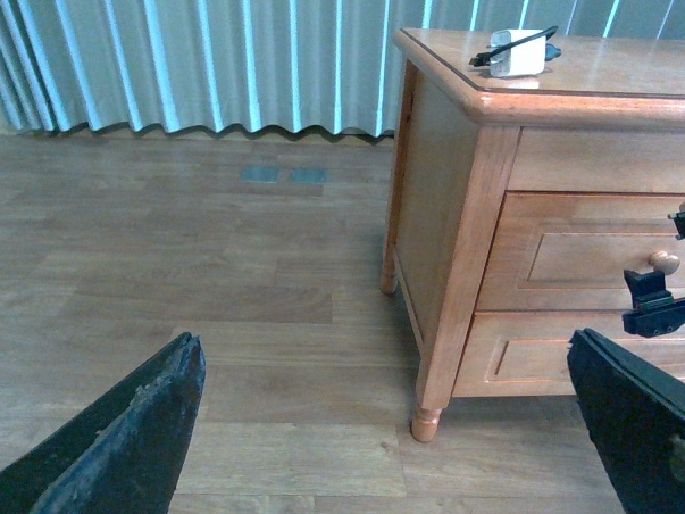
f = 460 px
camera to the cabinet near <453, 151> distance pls roughly 47.7 cm
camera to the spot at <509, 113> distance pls roughly 37.7 cm
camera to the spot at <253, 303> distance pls roughly 94.5 cm
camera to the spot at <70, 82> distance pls roughly 167.3 cm
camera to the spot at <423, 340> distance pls roughly 64.7 cm
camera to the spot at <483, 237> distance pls roughly 46.1 cm
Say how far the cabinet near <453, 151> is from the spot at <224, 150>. roughly 136.1 cm
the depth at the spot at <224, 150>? roughly 168.5 cm
